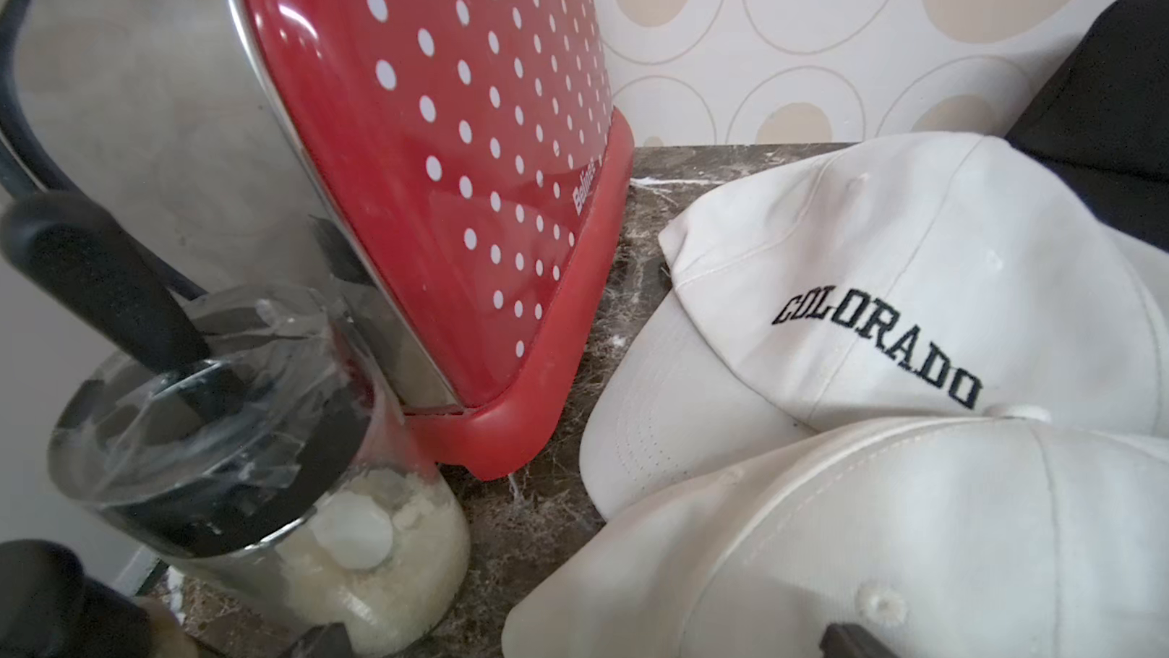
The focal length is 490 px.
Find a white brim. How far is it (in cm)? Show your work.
Location: (679, 419)
Opposite edges: (598, 509), (732, 373)
Span in pixels = sqrt((732 - 598)^2 + (509 - 373)^2) = 191 px
Physical span: about 7.7 cm
Depth = focal length * physical span / span in pixels = 490 * 7.7 / 191 = 19.8 cm
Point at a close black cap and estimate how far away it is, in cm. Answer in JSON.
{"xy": [23, 646], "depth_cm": 8.4}
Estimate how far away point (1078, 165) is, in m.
0.244
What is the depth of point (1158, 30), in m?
0.221
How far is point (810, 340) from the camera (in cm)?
18.7
